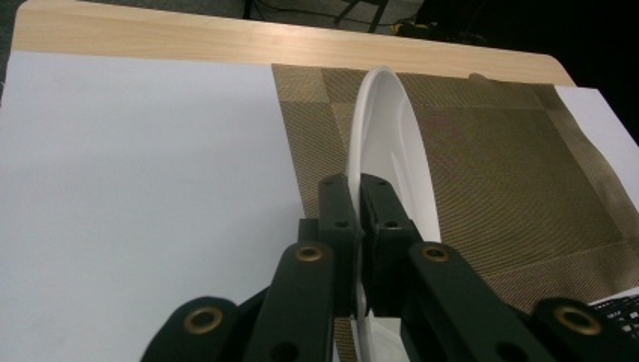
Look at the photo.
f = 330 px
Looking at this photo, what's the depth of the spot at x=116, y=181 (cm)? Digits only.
23.9
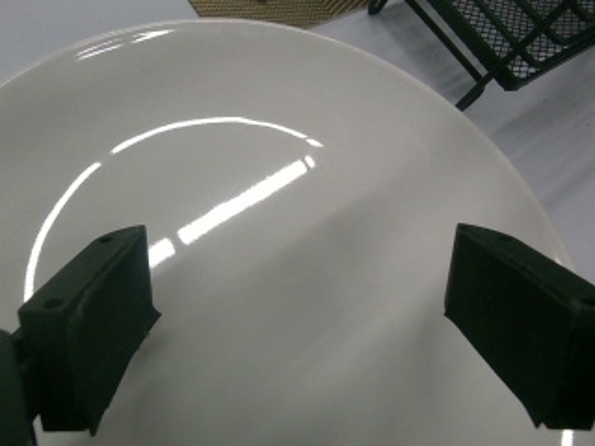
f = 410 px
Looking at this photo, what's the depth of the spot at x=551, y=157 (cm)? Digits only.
19.3
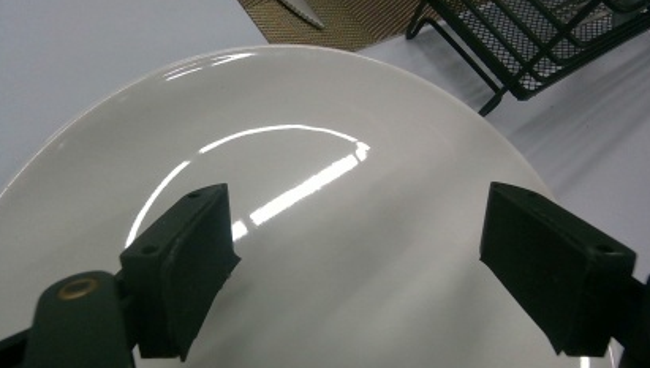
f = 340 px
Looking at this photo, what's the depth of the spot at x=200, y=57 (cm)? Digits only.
13.7
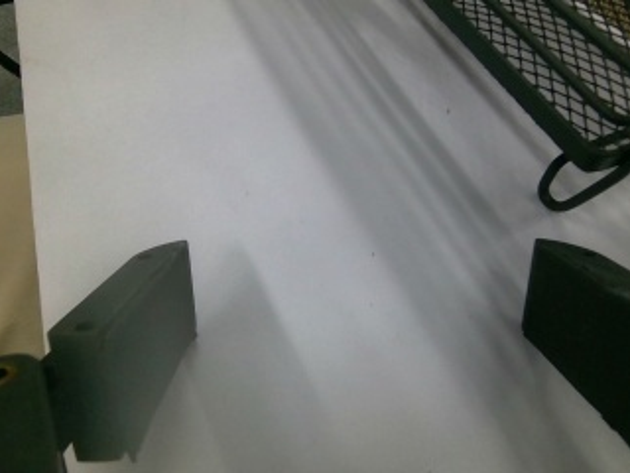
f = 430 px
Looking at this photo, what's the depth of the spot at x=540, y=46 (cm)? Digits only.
8.9
